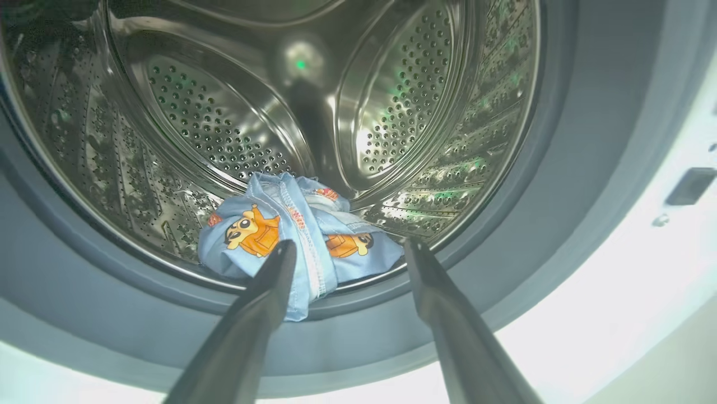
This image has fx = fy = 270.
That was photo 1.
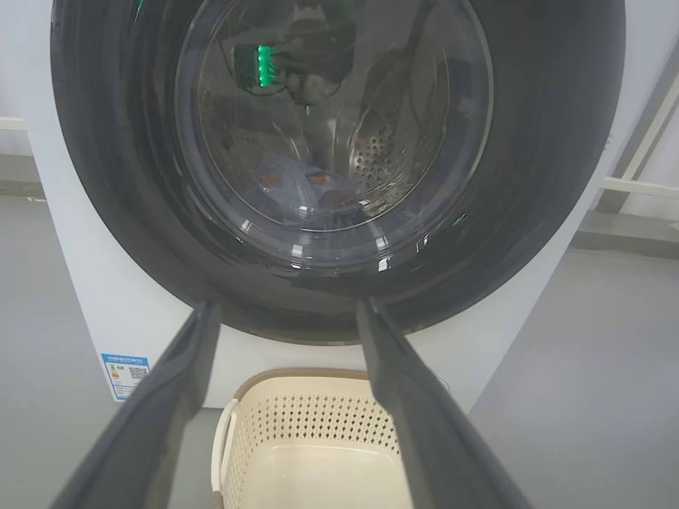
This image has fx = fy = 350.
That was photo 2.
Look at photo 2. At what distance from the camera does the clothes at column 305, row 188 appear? About 38.3 cm.
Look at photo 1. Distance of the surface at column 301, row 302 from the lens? About 20.6 cm.
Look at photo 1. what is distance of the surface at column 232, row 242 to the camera About 20.9 cm.
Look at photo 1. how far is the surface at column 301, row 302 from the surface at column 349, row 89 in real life About 31.4 cm.
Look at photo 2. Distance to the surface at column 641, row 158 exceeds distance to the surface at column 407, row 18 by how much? About 112.5 cm.
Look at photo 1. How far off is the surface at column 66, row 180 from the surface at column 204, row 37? About 28.5 cm.
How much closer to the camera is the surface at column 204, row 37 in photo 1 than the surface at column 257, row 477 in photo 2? 13.7 cm.
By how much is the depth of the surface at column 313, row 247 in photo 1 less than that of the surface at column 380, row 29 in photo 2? 9.9 cm.
